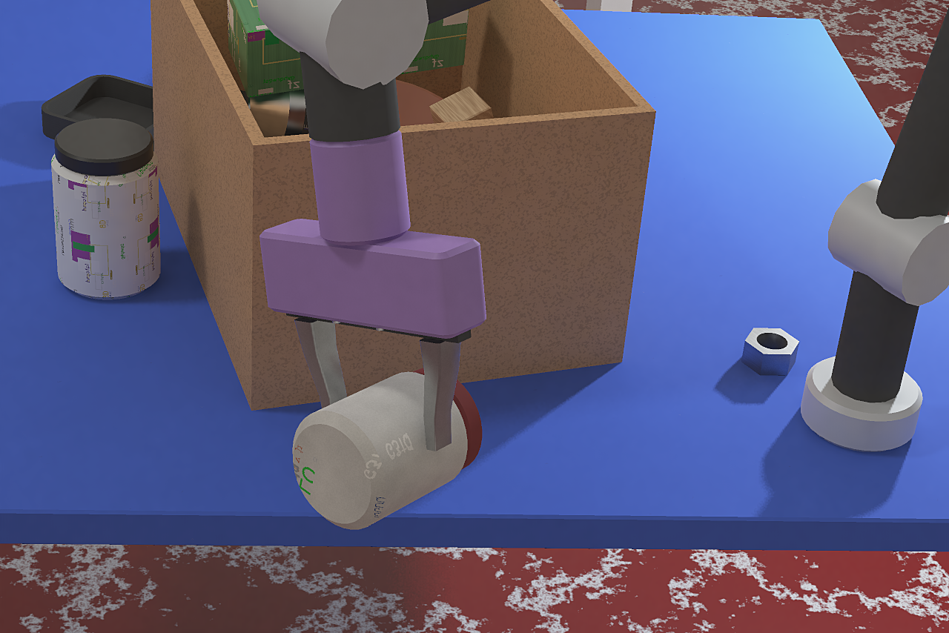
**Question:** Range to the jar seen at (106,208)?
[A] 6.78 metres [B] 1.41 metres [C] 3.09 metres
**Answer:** B

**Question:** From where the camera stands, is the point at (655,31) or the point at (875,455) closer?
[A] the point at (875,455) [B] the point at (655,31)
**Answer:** A

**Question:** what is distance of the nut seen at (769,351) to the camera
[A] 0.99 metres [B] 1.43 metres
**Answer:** B

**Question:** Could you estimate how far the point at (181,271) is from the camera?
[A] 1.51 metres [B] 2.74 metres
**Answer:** A

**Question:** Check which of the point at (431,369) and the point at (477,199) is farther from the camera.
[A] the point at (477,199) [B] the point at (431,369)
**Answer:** A

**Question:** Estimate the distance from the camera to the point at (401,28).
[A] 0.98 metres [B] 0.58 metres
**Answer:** A

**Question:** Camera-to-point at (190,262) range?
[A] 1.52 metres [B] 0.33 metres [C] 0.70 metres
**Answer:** A

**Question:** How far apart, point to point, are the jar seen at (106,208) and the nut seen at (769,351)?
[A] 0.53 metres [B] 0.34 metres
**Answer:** A

